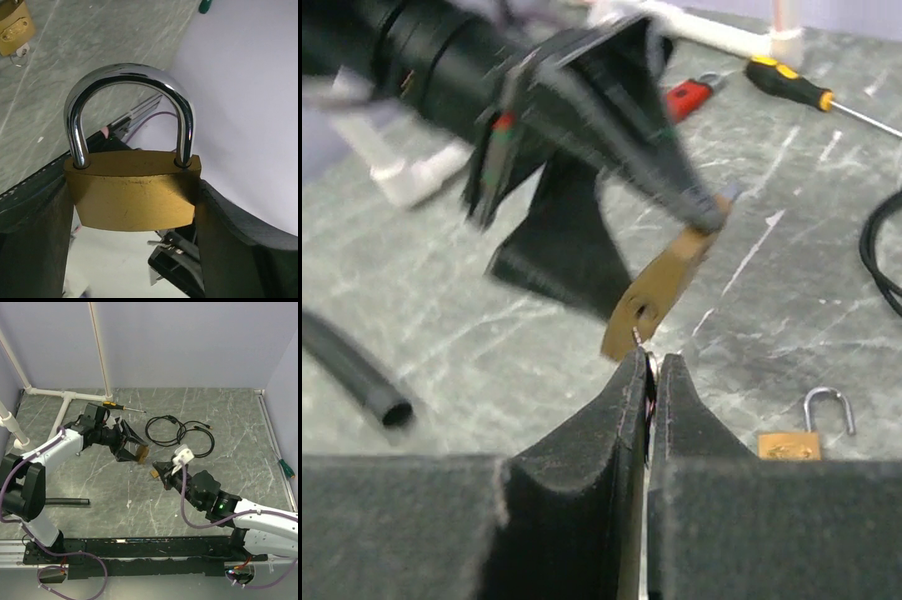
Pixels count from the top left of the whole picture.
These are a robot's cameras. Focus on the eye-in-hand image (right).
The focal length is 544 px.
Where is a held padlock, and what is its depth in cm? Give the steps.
Position in the image: (656, 291)
Opposite edges: (636, 277), (674, 304)
Size in pixels = sqrt((674 - 636)^2 + (304 - 277)^2) = 47 px
Real size: about 1.7 cm
Depth = focal length * real size / size in pixels = 544 * 1.7 / 47 = 19.7 cm
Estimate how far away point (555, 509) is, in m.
0.043
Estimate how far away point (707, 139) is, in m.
0.532
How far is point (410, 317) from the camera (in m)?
0.460
